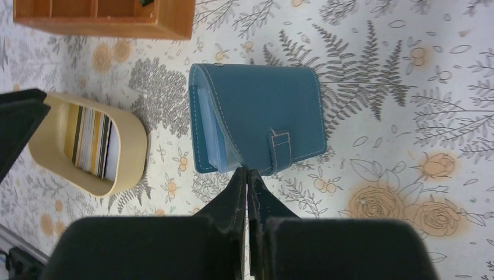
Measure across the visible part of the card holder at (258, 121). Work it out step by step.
Physical size ~ 9.6 cm
Edges: (191, 119), (323, 119)
Size in pixels = 323 - 191 = 132 px
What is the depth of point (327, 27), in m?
0.209
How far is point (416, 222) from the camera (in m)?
0.190
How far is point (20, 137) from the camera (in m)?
0.190
